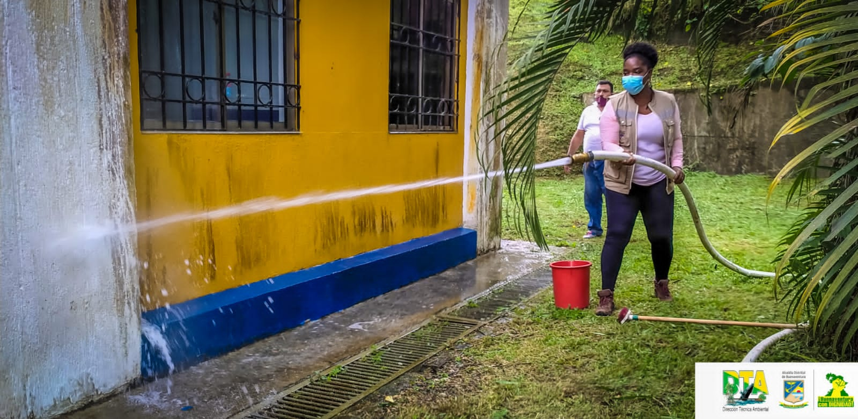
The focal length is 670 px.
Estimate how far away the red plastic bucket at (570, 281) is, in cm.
468.4
